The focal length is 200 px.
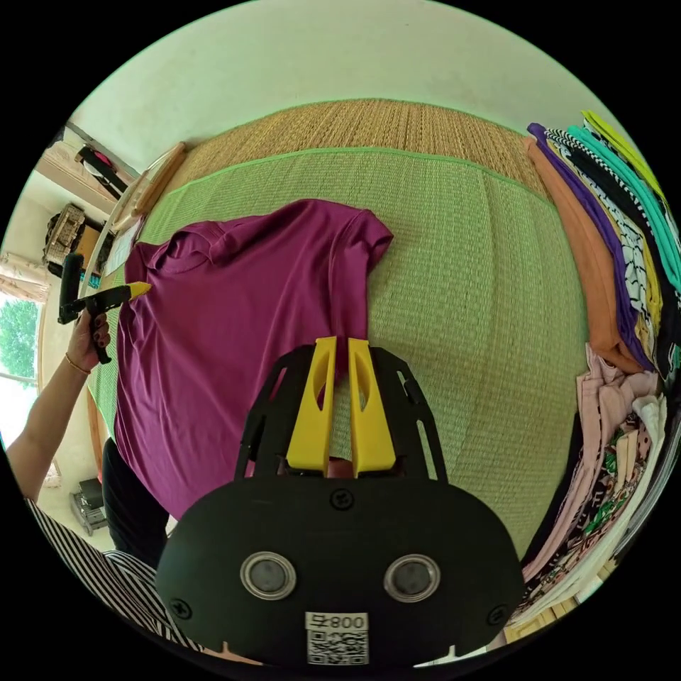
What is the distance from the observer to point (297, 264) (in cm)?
23.6

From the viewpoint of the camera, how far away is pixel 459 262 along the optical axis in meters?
0.21

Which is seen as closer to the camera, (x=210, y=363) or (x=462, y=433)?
(x=462, y=433)

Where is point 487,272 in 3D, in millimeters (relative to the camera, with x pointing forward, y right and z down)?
(198, 177, -91)

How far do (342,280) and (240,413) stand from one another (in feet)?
0.70

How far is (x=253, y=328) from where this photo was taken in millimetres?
247

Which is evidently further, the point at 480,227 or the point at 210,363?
the point at 210,363

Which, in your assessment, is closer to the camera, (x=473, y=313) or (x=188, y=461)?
(x=473, y=313)

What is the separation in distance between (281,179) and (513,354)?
45.6 cm

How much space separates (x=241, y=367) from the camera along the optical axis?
0.25m

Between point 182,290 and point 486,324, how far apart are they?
0.48 meters

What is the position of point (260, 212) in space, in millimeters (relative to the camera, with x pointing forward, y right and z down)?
(280, -143, -229)

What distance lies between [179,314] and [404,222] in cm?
39.6

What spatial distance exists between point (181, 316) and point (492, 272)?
0.48m

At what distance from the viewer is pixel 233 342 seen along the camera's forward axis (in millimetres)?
252

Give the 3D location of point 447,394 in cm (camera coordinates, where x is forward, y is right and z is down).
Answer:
(19.7, 11.4, 5.3)

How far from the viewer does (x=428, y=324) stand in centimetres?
21.0

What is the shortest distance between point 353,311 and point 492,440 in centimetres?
22.5

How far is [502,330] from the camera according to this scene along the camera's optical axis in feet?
0.63

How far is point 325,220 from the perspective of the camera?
235mm

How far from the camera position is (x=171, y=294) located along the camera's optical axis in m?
0.29
